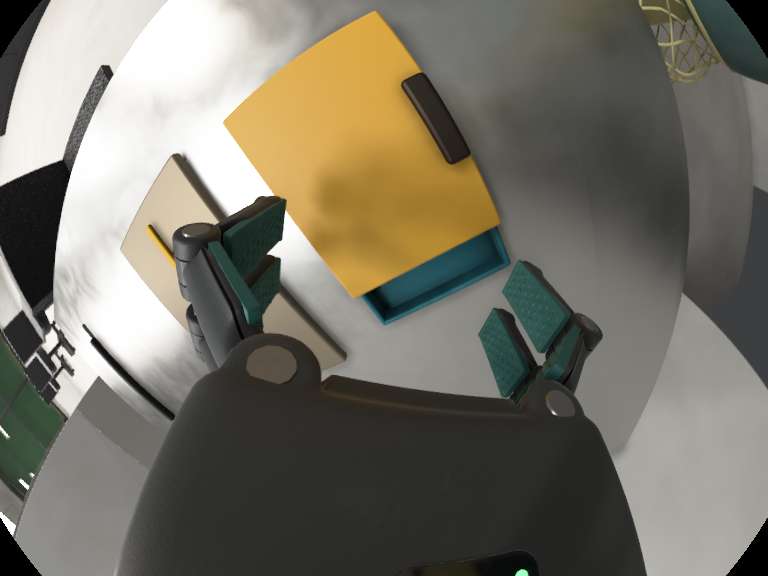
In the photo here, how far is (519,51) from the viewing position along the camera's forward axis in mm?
105

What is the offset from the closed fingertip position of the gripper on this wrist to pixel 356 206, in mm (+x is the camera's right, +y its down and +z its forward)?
(-21, -38, 13)

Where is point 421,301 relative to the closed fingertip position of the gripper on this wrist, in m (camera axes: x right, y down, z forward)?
(0.020, 0.016, 0.057)

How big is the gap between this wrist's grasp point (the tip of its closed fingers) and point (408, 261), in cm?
3.3

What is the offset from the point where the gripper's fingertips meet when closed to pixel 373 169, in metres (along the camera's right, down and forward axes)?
(-0.011, -0.055, 0.002)

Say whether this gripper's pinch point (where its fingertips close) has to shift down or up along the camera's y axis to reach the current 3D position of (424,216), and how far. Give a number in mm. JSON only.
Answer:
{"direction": "up", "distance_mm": 33}

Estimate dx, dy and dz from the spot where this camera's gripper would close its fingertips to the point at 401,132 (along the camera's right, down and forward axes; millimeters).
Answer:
(3, -72, -8)

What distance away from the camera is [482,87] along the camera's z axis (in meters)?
0.12

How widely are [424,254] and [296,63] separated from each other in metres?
0.13

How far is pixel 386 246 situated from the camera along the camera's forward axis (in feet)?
0.51

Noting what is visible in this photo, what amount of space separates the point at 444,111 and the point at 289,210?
0.10 meters

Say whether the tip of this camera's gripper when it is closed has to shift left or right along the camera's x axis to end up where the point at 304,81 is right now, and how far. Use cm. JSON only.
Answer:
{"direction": "left", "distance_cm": 4.6}

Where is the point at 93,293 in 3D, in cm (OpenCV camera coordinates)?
(-39.7, 0.8, 21.3)

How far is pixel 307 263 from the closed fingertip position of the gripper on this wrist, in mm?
85

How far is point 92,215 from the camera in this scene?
0.16 metres

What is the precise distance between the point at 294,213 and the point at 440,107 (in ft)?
0.32

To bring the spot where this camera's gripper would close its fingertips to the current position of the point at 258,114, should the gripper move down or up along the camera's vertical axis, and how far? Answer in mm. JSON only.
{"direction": "up", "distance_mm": 87}

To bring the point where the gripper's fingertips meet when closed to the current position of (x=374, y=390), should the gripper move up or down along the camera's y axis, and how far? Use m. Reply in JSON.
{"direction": "down", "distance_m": 0.024}

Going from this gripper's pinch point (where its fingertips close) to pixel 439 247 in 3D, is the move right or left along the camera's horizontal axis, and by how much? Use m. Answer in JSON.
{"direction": "right", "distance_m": 0.027}

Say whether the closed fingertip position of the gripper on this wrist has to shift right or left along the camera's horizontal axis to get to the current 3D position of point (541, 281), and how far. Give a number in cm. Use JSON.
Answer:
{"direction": "right", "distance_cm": 6.3}
